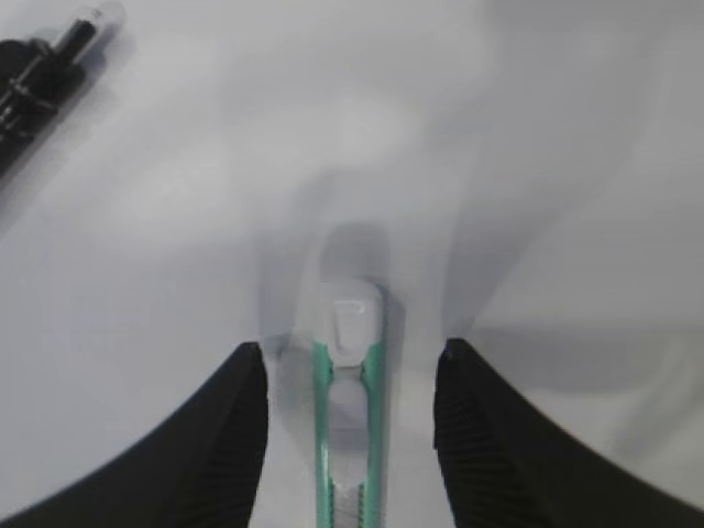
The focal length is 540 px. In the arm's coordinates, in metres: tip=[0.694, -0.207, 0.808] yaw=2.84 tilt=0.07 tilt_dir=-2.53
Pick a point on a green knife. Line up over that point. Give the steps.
Green knife: pixel (351, 396)
Where the gripper would land: (348, 356)
Offset right in the image ~ 0.000 m
Offset up in the image ~ -0.007 m
Image right, in the arm's axes = (cos(yaw), sin(yaw)) = (cos(2.84), sin(2.84)) = (-0.955, 0.297)
Image up, in the arm's axes = (-sin(yaw), cos(yaw)) = (-0.297, -0.955)
Move = offset right * image right + offset up * image up = 0.000 * (-0.955, 0.297) + (-0.007) * (-0.297, -0.955) = (0.002, 0.007) m
Goal = tip + move = (0.694, -0.207) + (0.002, 0.007) = (0.696, -0.200) m
Length of the move = sqrt(0.002**2 + 0.007**2) = 0.007 m
Lined up already (within 0.02 m)? 0.007 < 0.02, so yes
